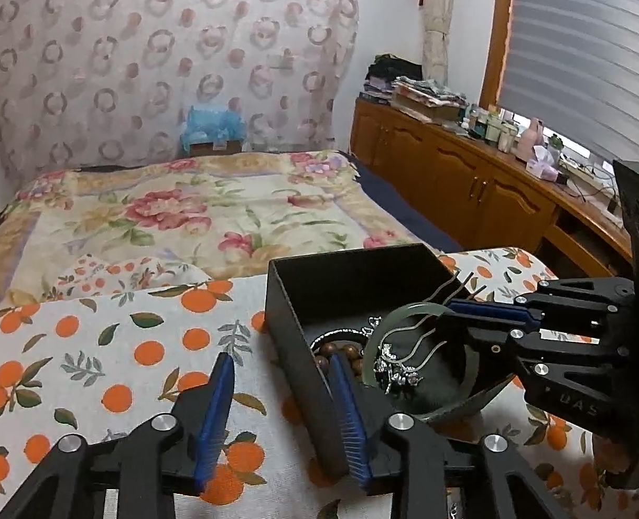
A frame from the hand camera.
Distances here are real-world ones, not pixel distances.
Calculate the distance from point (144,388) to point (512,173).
Around 1.481 metres.
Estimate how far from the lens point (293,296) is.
Around 0.218 metres.
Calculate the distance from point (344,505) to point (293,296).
Around 0.138 metres.
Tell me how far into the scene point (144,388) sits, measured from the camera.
Around 0.169 metres.
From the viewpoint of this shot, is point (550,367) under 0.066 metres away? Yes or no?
No.
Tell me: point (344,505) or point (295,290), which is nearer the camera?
Point (344,505).
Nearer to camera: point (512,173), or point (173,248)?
Point (173,248).
